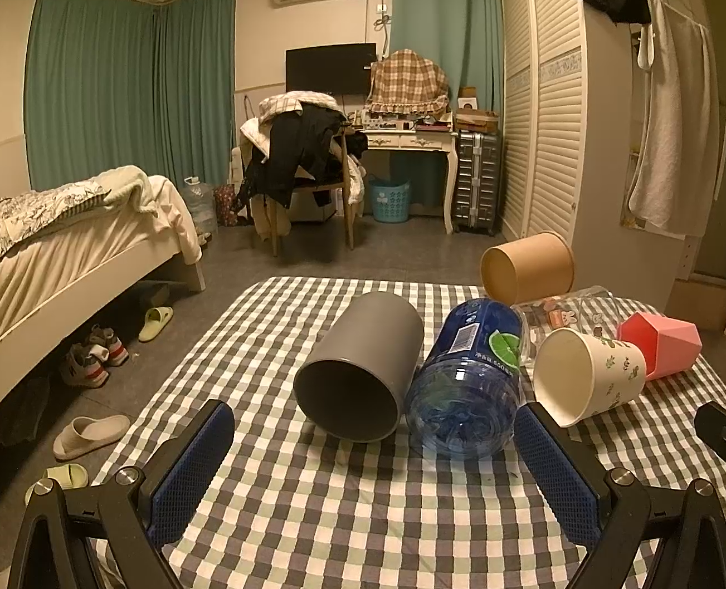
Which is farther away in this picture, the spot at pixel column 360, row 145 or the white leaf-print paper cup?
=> Farther: the spot at pixel column 360, row 145
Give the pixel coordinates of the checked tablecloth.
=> column 364, row 549
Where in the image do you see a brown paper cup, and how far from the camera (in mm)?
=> column 528, row 268, 334 mm
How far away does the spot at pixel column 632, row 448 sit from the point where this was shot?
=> The camera is 181 mm from the spot at pixel column 632, row 448.
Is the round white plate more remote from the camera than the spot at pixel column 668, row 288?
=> I can't answer that: there isn't a round white plate in the photo.
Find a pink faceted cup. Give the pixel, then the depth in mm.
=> column 659, row 343, 215 mm
